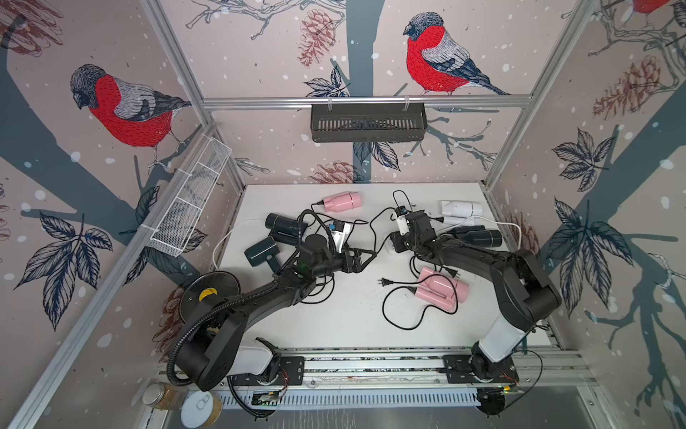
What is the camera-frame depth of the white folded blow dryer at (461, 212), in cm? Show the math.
Edges: (440, 212), (482, 212)
Physical span ~ 17.0 cm
Span in the image = 482 - 440 = 42 px
Focal length ~ 260 px
Depth = focal length * physical span / span in the image = 260 * 17.0 / 42 = 105.2 cm
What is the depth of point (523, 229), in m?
1.00
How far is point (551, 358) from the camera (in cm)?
77.9
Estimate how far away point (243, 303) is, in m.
0.49
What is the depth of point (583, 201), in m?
0.72
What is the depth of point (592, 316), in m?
0.72
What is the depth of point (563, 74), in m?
0.84
